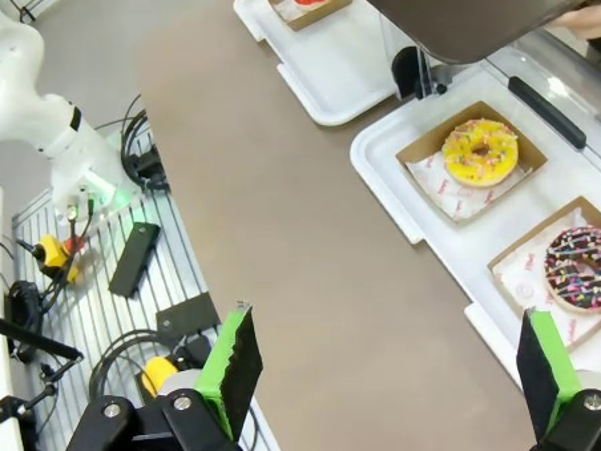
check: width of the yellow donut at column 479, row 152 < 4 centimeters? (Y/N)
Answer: N.
